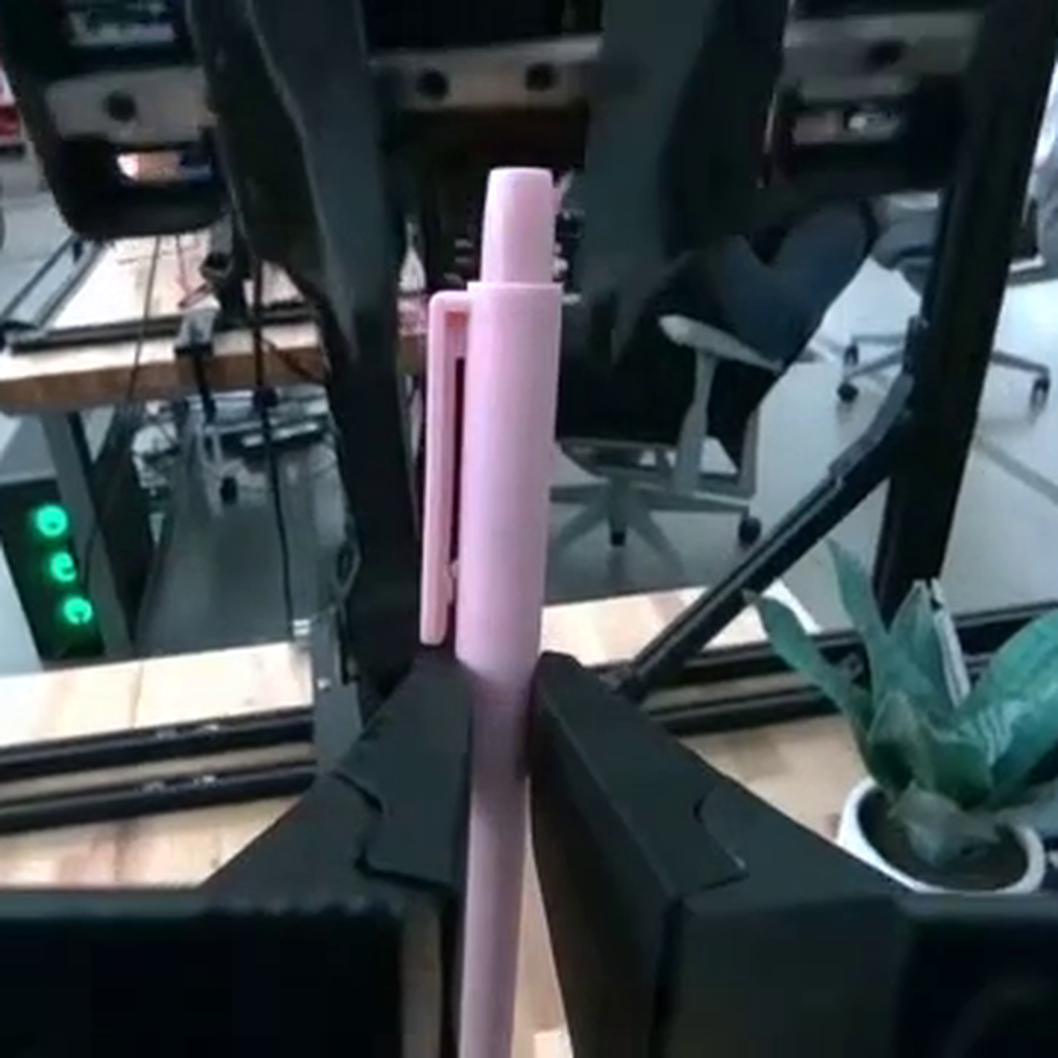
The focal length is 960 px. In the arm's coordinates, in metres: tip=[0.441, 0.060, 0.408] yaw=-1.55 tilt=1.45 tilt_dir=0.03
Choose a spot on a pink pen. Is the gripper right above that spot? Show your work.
Pink pen: at (501, 530)
Going straight down, the gripper lands at: (514, 703)
Error right in the picture ≈ 0.000 m
Error up in the picture ≈ 0.001 m
Picture right, in the arm's axes = (cos(yaw), sin(yaw)) = (cos(-1.55), sin(-1.55)) = (0.021, -1.000)
Picture up, in the arm's axes = (-sin(yaw), cos(yaw)) = (1.000, 0.021)
Move = error right × picture right + error up × picture up = 0.000 × (0.021, -1.000) + 0.001 × (1.000, 0.021) = (0.001, 0.000) m
Target = tip + move = (0.441, 0.060) + (0.001, 0.000) = (0.442, 0.060) m
Length of the move = √(0.001² + 0.000²) = 0.001 m
Lined up (within 0.02 m)? 0.001 < 0.02, so yes
